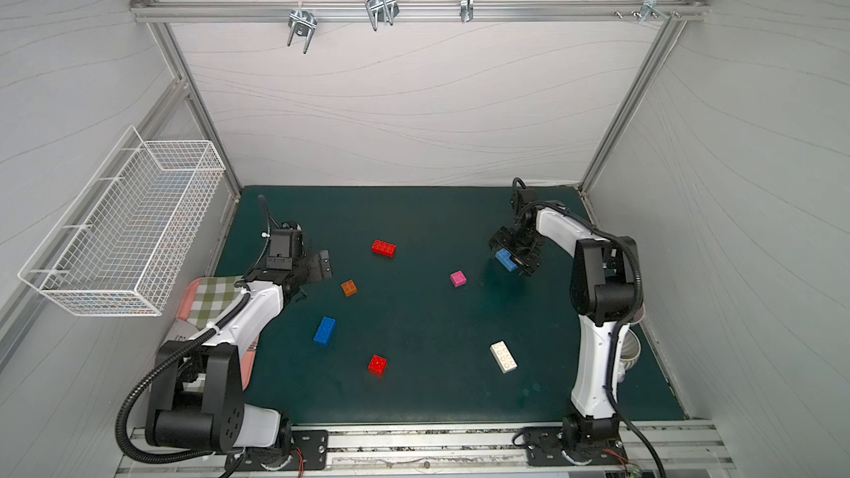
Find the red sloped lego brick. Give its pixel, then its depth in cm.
(387, 249), 106.5 cm
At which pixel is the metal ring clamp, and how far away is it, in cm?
(466, 12), 79.6 cm
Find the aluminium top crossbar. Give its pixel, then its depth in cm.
(138, 10), 77.9 cm
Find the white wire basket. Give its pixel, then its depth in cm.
(110, 252), 67.8 cm
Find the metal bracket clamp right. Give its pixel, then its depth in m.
(649, 6), 0.785 m
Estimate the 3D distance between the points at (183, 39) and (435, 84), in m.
0.632
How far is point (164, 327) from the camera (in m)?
0.882
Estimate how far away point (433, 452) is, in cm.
75.7
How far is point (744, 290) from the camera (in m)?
0.710
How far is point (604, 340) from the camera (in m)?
0.611
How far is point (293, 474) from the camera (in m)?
0.725
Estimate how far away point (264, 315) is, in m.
0.577
